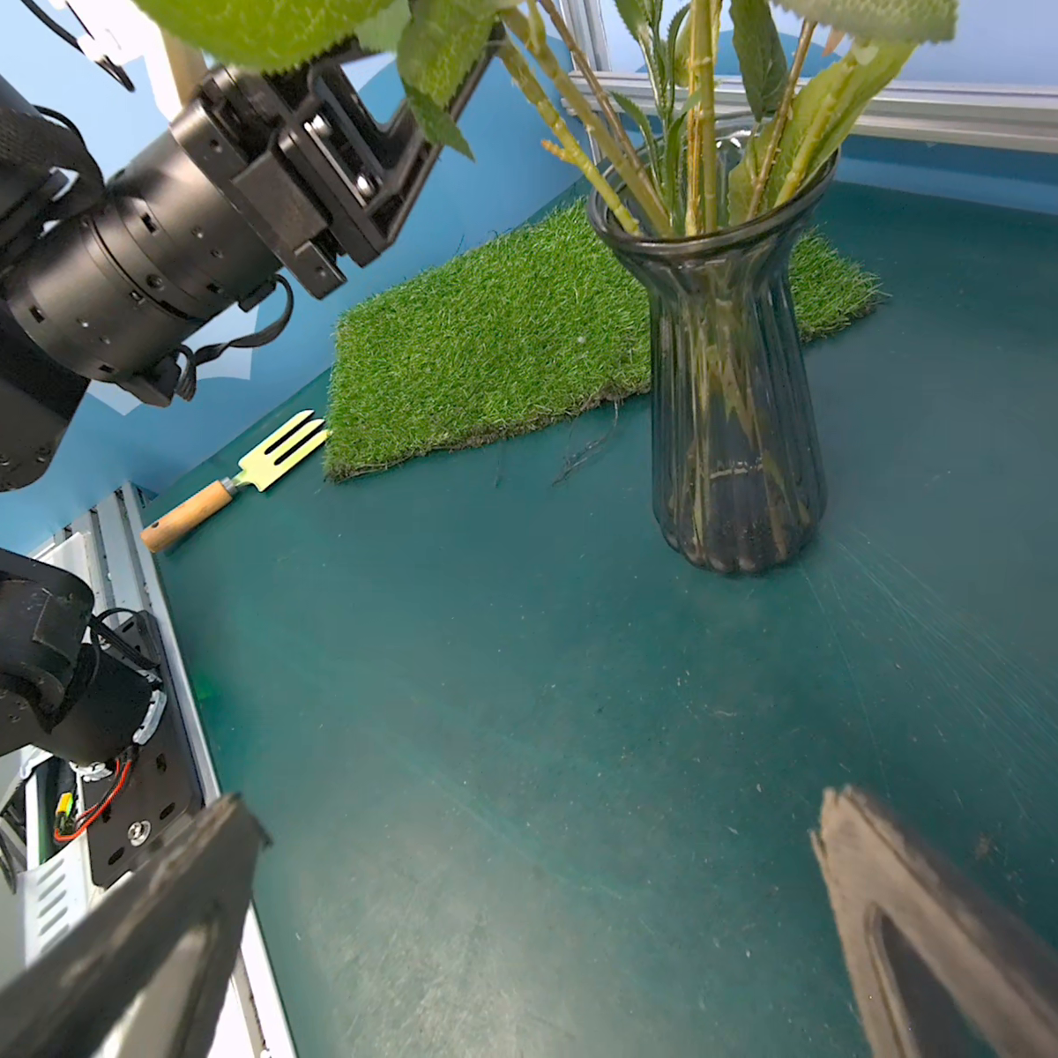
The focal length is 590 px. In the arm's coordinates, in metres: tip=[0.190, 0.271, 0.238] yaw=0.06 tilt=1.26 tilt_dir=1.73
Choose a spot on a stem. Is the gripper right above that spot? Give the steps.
Stem: pixel (783, 112)
Going straight down, the gripper lands at: (685, 1027)
Gap right in the picture ≈ 0.110 m
Gap up in the picture ≈ 0.247 m
Picture right, in the arm's axes = (cos(yaw), sin(yaw)) = (cos(0.06), sin(0.06)) = (0.998, 0.060)
Picture up, in the arm's axes = (-sin(yaw), cos(yaw)) = (-0.060, 0.998)
Move = gap right · picture right + gap up · picture up = 0.110 · (0.998, 0.060) + 0.247 · (-0.060, 0.998) = (0.095, 0.253) m
Target = tip + move = (0.190, 0.271) + (0.095, 0.253) = (0.285, 0.524) m
Length of the move = √(0.095² + 0.253²) = 0.270 m
Lined up (within 0.02 m)? 0.270 ≥ 0.02, so no
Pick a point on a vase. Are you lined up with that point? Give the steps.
Vase: pixel (735, 453)
Going straight down, the gripper lands at: (685, 1027)
Gap right in the picture ≈ 0.076 m
Gap up in the picture ≈ 0.211 m
Picture right, in the arm's axes = (cos(yaw), sin(yaw)) = (cos(0.06), sin(0.06)) = (0.998, 0.060)
Picture up, in the arm's axes = (-sin(yaw), cos(yaw)) = (-0.060, 0.998)
Move = gap right · picture right + gap up · picture up = 0.076 · (0.998, 0.060) + 0.211 · (-0.060, 0.998) = (0.063, 0.215) m
Target = tip + move = (0.190, 0.271) + (0.063, 0.215) = (0.253, 0.486) m
Length of the move = √(0.063² + 0.215²) = 0.224 m
Lined up (within 0.02 m)? 0.224 ≥ 0.02, so no
